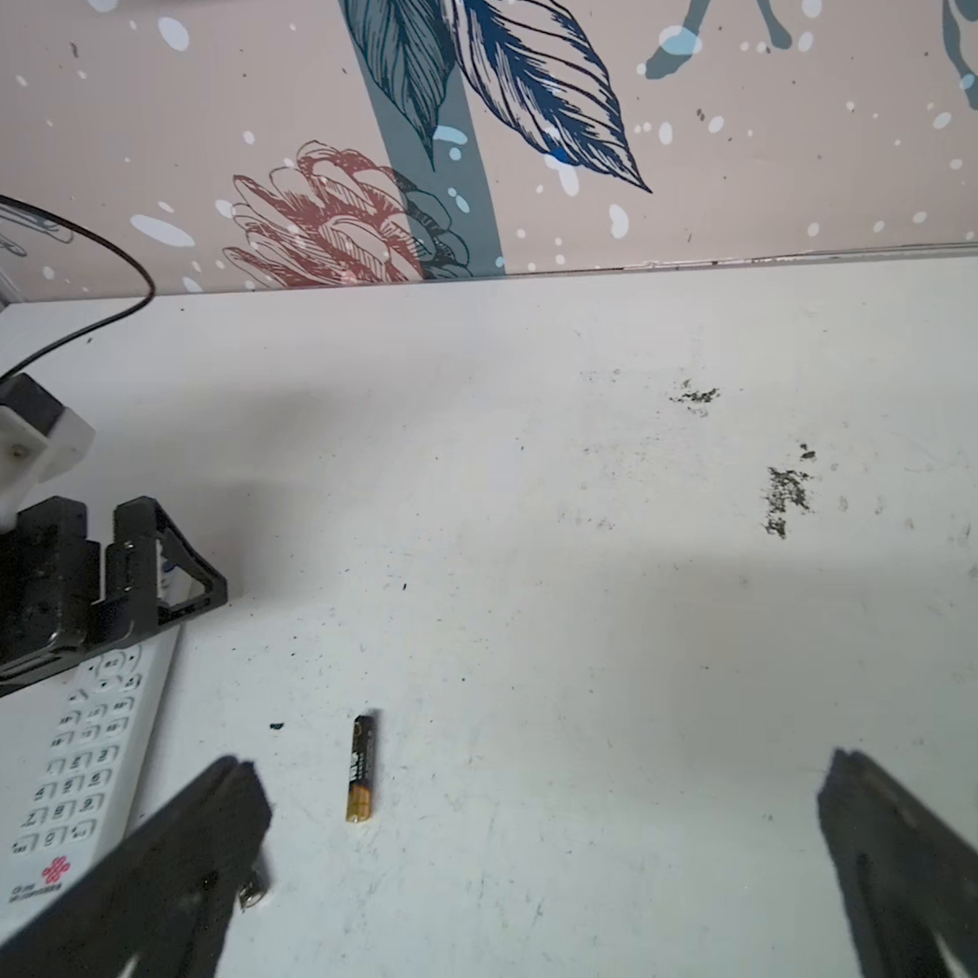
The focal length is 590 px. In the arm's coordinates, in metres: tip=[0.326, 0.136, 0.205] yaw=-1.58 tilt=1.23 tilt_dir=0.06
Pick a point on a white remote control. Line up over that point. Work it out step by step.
White remote control: pixel (73, 823)
Spot straight below the gripper: (625, 930)
Offset right in the picture ≈ -0.274 m
Offset up in the picture ≈ 0.047 m
Picture right, in the arm's axes = (cos(yaw), sin(yaw)) = (cos(-1.58), sin(-1.58)) = (-0.009, -1.000)
Picture up, in the arm's axes = (-sin(yaw), cos(yaw)) = (1.000, -0.009)
Move = offset right * picture right + offset up * picture up = -0.274 * (-0.009, -1.000) + 0.047 * (1.000, -0.009) = (0.049, 0.274) m
Goal = tip + move = (0.326, 0.136) + (0.049, 0.274) = (0.375, 0.410) m
Length of the move = sqrt(0.049^2 + 0.274^2) = 0.278 m
Already lined up (within 0.02 m)? 0.278 >= 0.02, so no
